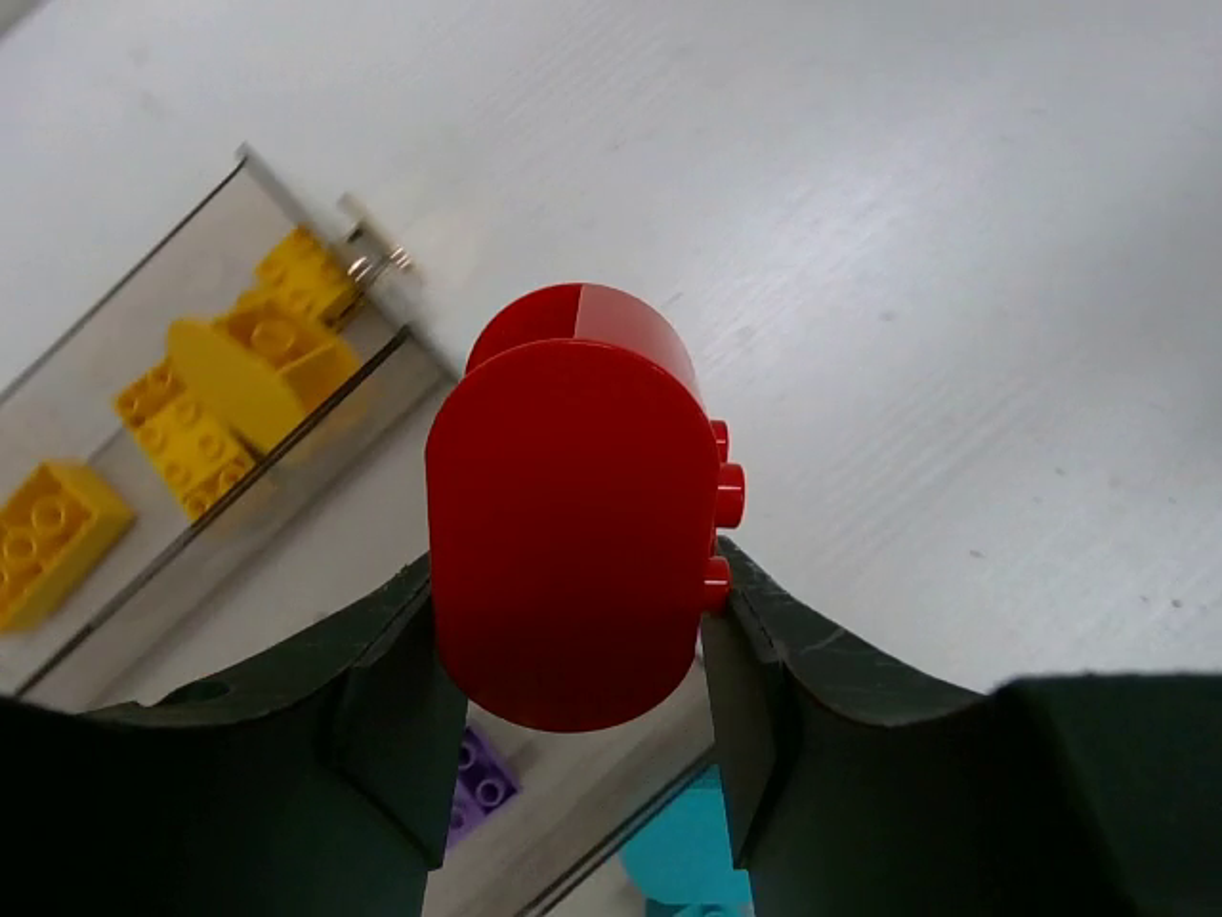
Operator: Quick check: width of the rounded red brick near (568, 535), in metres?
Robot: About 0.043 metres across.
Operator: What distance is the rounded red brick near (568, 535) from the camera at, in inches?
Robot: About 3.9 inches.
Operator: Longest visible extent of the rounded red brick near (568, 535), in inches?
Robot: It measures roughly 2.7 inches.
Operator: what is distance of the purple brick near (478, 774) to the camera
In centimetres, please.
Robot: It's 26.5 centimetres away.
